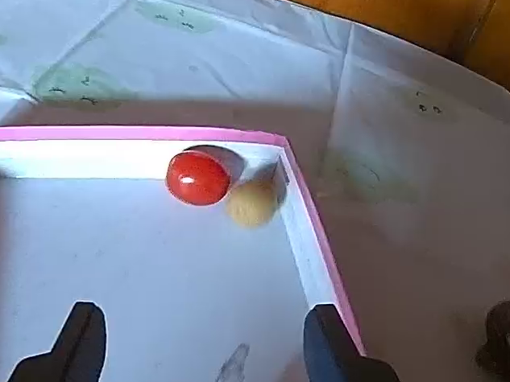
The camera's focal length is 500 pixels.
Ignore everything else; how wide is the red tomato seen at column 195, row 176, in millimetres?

31mm.

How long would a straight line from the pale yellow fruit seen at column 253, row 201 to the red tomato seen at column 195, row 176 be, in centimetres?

3.3cm.

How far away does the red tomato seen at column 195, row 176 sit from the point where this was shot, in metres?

0.232m.

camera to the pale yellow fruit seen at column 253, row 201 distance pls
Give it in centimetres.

24.4cm.

